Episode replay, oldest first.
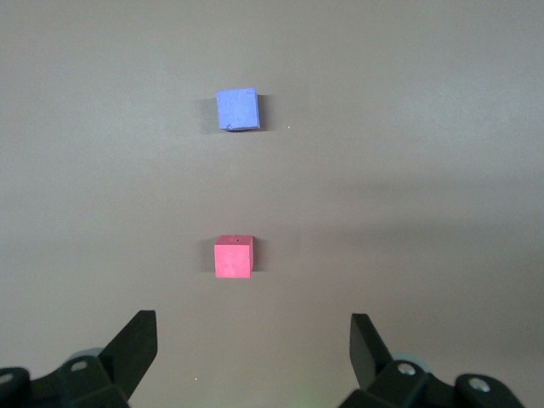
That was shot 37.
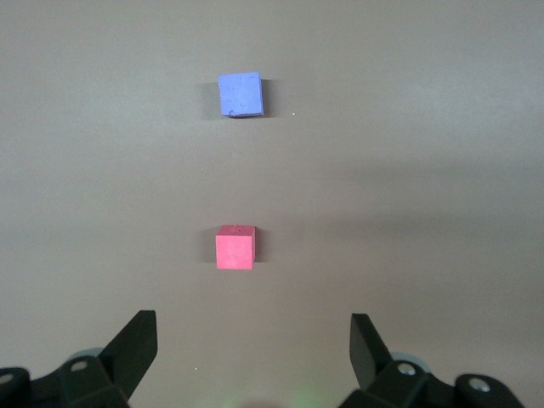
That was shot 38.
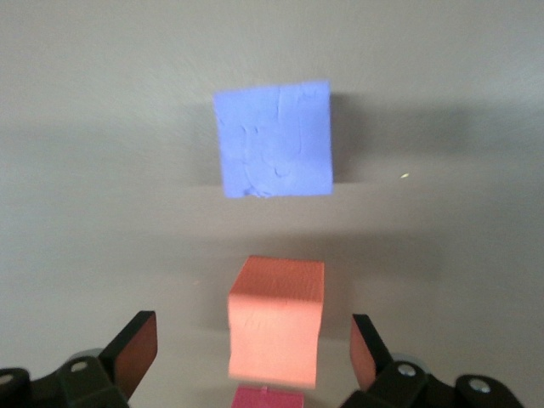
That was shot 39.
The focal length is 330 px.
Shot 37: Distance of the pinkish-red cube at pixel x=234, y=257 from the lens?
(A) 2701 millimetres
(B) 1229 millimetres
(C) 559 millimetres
(C)
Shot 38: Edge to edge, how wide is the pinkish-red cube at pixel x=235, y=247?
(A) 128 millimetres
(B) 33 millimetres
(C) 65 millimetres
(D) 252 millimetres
(C)
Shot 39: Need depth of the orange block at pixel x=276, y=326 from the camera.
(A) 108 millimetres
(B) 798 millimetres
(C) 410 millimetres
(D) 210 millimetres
(D)
